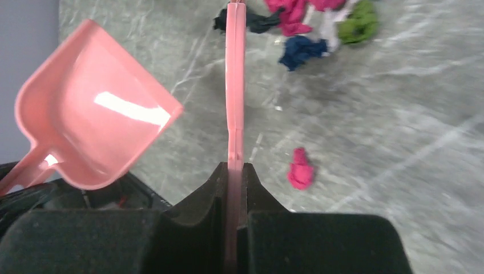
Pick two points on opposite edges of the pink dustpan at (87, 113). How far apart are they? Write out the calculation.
Physical size ≈ 16.8 cm
Endpoints: (20, 185), (136, 62)
Apparent size = sqrt((136 - 20)^2 + (185 - 62)^2) = 169 px
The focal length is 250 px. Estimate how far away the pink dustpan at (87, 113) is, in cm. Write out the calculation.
Distance = focal length * physical size / apparent size = 250 * 16.8 / 169 = 24.9 cm
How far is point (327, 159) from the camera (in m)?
0.303
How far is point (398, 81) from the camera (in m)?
0.252
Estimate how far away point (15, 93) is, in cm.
54.3
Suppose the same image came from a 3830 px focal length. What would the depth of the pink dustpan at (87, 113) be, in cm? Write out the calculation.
Distance = focal length * physical size / apparent size = 3830 * 16.8 / 169 = 380.7 cm
